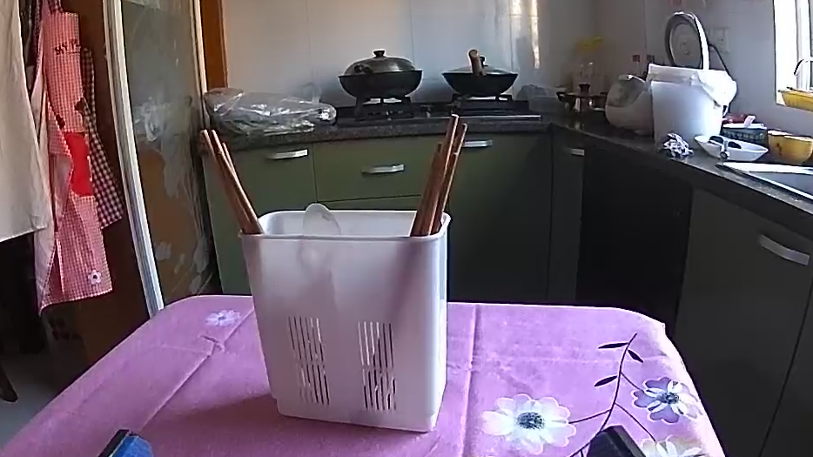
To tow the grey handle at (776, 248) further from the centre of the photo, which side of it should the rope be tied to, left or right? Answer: Right
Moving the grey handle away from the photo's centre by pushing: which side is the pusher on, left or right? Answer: Left
